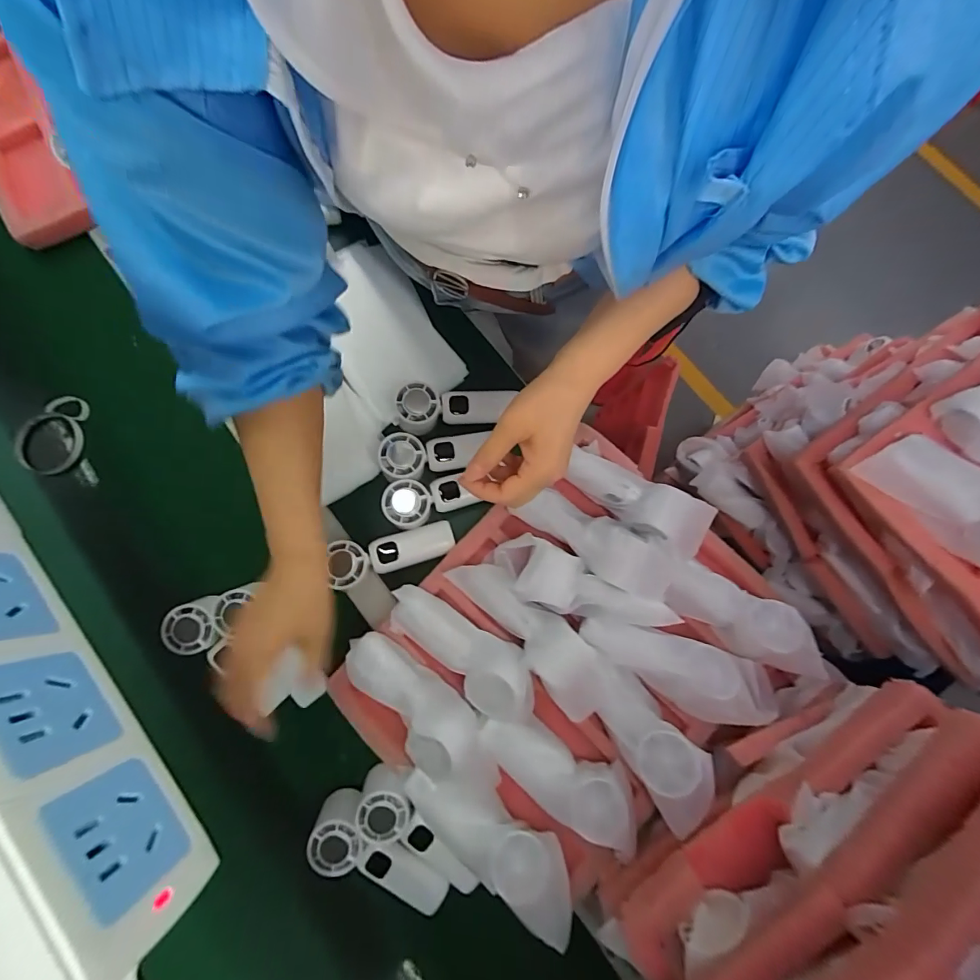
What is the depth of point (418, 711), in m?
0.44
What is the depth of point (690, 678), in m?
0.42
